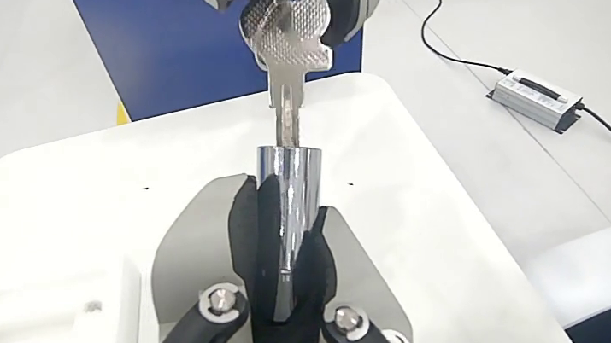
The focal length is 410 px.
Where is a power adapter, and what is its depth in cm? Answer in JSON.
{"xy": [517, 90], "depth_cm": 138.9}
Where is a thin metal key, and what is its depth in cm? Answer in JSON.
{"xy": [281, 28], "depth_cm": 11.0}
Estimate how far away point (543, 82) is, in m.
1.40
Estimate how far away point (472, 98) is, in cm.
149.4
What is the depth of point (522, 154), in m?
1.30
